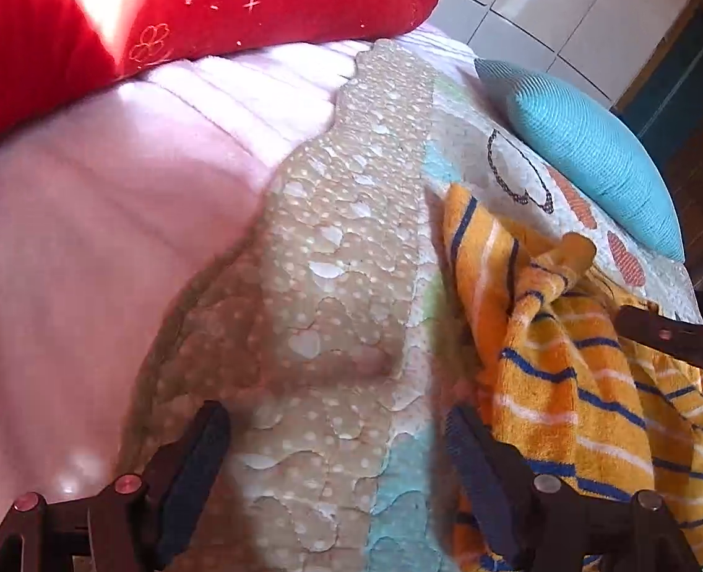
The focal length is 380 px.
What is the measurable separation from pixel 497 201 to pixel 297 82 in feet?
0.742

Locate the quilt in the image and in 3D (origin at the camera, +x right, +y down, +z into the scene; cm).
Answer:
[342, 291], at (-0.4, 0.3, 17.6)

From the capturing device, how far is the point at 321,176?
21.9cm

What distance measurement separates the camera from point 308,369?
0.479 ft

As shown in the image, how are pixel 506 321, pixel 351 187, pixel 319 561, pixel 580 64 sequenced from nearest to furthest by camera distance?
1. pixel 319 561
2. pixel 506 321
3. pixel 351 187
4. pixel 580 64

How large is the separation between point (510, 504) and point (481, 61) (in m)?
0.866

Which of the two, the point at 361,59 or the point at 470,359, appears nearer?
the point at 470,359

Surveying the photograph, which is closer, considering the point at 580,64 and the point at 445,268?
the point at 445,268

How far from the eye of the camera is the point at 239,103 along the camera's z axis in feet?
0.791

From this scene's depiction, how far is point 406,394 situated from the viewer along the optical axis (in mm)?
160

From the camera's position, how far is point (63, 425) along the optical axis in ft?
0.312

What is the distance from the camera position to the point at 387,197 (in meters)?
0.250

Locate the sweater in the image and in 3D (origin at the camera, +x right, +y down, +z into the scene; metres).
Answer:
[558, 385], at (0.093, 0.043, 0.147)

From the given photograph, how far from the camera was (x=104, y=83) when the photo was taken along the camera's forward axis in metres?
0.198

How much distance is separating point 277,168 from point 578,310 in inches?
7.72

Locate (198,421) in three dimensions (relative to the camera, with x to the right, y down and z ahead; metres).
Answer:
(-0.040, 0.036, 0.091)

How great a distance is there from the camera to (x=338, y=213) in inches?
8.14

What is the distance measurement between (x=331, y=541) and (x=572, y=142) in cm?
54.6

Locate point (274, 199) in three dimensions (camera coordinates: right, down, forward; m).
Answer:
(-0.039, -0.045, 0.190)

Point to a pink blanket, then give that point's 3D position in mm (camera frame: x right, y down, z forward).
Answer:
[31,261], at (-138, -13, 122)
